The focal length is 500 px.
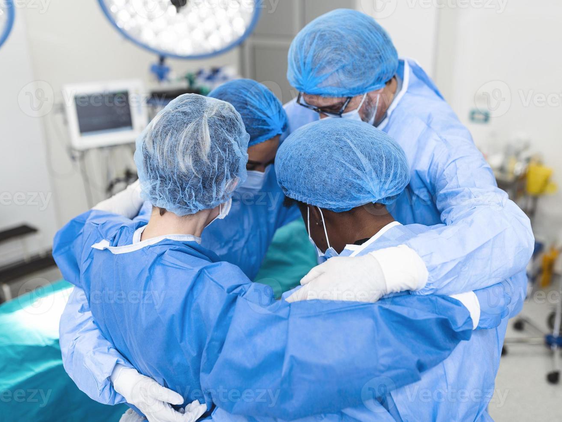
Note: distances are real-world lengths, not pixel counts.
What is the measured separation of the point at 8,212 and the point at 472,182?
3168mm

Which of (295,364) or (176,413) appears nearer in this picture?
(295,364)

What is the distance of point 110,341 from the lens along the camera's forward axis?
1198mm

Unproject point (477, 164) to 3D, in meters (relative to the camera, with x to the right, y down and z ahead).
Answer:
(0.54, -0.13, 1.35)

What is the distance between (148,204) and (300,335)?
0.79 metres

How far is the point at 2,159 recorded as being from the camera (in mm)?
3262

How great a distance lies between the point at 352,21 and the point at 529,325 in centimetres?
234

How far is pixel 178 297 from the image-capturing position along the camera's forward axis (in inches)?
38.9

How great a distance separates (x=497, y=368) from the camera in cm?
116

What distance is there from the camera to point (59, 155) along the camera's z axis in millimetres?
3826

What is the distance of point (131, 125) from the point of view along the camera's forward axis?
3.34 m

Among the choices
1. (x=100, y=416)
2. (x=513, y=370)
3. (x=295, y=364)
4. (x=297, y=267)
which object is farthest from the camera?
(x=513, y=370)

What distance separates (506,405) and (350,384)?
1.90 meters

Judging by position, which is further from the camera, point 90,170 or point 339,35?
point 90,170

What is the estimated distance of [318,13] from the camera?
4122 millimetres

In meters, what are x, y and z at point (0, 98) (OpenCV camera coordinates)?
(-1.78, -0.71, 3.20)

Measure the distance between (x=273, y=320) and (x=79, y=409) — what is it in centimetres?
109

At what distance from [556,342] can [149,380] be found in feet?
7.92

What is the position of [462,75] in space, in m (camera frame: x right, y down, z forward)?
(1.28, -0.95, 3.45)

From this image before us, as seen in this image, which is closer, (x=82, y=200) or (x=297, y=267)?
(x=297, y=267)

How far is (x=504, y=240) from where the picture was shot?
1.08 m

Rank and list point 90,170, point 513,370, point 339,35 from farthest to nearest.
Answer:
point 90,170
point 513,370
point 339,35

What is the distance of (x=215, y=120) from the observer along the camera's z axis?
1.07m
